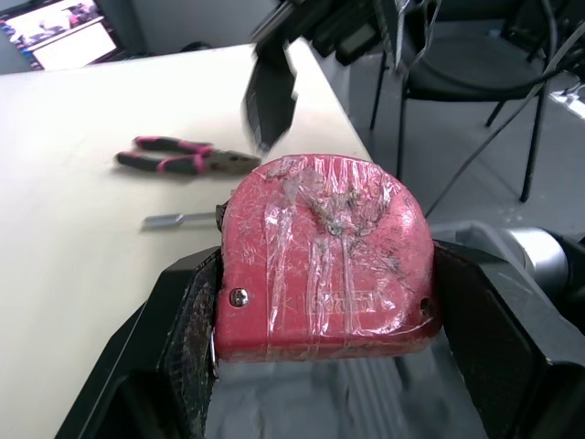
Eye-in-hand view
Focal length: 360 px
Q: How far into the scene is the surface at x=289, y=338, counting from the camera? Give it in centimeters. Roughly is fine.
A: about 8 centimeters
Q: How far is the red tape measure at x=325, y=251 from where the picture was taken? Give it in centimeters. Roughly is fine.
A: about 9 centimeters
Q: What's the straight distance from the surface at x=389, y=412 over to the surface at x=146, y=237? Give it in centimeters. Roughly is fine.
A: about 22 centimeters
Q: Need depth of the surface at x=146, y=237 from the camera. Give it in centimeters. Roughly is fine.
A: about 30 centimeters
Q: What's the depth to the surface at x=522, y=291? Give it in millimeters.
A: about 68 millimeters
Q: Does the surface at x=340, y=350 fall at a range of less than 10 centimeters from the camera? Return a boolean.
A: true
